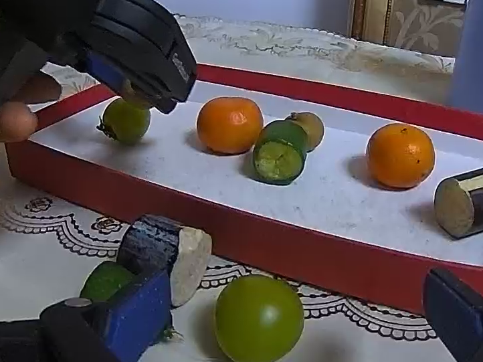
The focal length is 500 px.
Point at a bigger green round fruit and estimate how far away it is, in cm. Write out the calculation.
Location: (256, 312)
Edges: (215, 321), (303, 321)
Size in the image = 303 - 215 = 88 px
Actual size ≈ 3.3 cm
Distance = focal length × actual size / size in the image = 500 × 3.3 / 88 = 18.8 cm
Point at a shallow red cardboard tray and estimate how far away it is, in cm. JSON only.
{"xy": [345, 266], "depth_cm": 21.5}
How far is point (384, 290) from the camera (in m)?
0.21
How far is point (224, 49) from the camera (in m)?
0.61
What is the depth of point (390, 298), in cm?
21.4
